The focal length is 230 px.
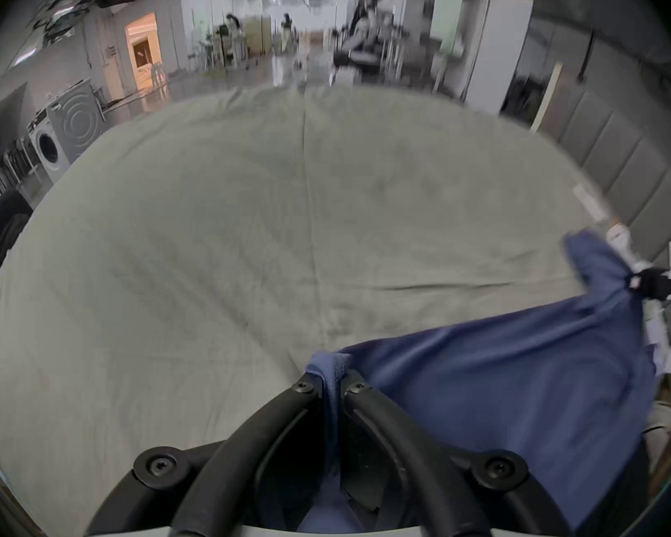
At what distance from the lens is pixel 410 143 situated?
1.219 feet

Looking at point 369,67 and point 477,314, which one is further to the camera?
point 369,67

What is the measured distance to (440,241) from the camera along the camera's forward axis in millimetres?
243

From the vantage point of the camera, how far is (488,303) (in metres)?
0.205

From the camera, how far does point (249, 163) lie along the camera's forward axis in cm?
30.0

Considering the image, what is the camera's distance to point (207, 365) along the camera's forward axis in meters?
0.152

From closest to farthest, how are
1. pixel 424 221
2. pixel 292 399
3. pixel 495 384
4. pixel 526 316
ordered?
pixel 292 399, pixel 495 384, pixel 526 316, pixel 424 221

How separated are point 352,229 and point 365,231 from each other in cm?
1.4

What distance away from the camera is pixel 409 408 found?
14.2 centimetres

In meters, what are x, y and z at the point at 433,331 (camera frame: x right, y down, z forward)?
(0.081, 0.052, 0.178)

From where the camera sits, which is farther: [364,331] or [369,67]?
[369,67]

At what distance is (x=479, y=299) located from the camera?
0.206 meters

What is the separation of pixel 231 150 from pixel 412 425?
403 mm

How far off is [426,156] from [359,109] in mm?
231

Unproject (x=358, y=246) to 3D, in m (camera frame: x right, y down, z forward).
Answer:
(0.023, -0.022, 0.228)

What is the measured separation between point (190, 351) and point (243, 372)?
0.160ft

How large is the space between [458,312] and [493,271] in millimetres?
81

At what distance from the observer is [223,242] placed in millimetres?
217

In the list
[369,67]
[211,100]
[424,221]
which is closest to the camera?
[424,221]

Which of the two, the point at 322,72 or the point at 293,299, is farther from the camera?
the point at 322,72

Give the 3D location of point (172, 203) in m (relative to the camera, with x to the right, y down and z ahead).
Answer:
(-0.211, -0.085, 0.248)

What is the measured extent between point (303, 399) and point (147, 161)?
48.9cm

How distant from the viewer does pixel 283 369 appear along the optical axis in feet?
0.520
